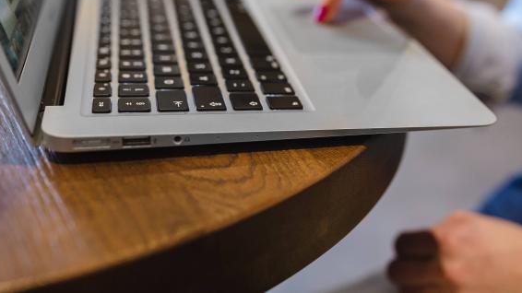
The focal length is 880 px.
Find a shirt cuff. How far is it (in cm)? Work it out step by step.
Position in the image: (490, 52)
Edge pixels: (481, 2), (497, 101)
Size in pixels = sqrt((497 - 481)**2 + (101 - 2)**2) = 100 px
Real size ~ 8.7 cm
Distance from the camera = focal length * real size / size in pixels = 880 * 8.7 / 100 = 76.6 cm
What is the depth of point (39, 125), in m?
0.458
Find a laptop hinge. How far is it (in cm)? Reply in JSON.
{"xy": [61, 51], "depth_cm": 53.9}
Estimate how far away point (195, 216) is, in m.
0.429
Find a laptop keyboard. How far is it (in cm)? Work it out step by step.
Position in the image: (183, 60)
Edge pixels: (99, 40), (285, 76)
Size in pixels = sqrt((285 - 99)**2 + (76 - 40)**2) = 189 px
Real size ~ 11.3 cm
Distance from the camera = focal length * real size / size in pixels = 880 * 11.3 / 189 = 52.6 cm
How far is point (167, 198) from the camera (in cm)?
43.9
